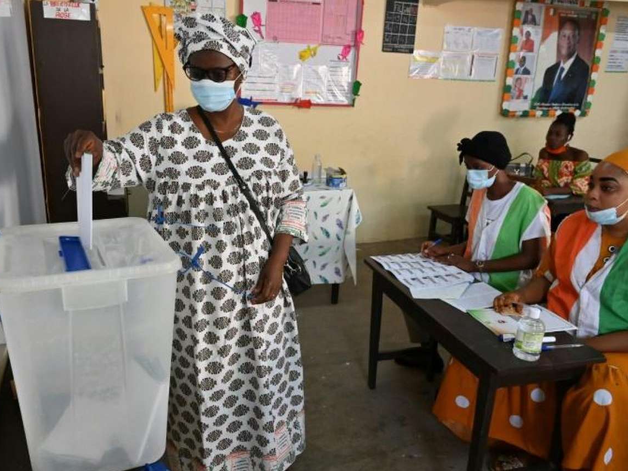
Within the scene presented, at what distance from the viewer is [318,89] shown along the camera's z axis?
13.9ft

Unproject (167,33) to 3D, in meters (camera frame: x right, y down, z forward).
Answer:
(-1.07, -1.48, 3.70)

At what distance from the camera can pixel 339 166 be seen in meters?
4.56

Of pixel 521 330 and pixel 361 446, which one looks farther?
pixel 361 446

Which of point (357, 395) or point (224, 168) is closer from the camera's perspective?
point (224, 168)

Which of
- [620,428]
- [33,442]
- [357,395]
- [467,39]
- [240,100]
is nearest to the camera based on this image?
[33,442]

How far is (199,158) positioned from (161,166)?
11 centimetres

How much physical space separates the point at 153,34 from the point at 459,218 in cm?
281

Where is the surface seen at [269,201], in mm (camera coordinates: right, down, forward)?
(-133, -104, 1531)

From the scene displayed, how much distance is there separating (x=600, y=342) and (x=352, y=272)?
193cm

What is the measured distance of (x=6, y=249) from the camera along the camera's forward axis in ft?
3.26

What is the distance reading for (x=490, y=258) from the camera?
227 cm

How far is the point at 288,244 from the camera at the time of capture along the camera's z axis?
5.15ft

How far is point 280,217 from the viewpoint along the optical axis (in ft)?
5.21

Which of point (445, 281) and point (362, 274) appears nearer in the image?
point (445, 281)

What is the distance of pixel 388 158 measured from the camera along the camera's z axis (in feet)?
15.5

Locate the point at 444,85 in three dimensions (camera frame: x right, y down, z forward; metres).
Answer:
(1.20, -1.38, 4.70)

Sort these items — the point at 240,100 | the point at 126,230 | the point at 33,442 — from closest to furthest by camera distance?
the point at 33,442
the point at 126,230
the point at 240,100

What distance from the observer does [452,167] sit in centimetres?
498

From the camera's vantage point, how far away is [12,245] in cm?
103

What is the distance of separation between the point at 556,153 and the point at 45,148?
3.82 meters

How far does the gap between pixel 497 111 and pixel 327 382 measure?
3.53m

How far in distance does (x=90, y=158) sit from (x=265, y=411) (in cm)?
100
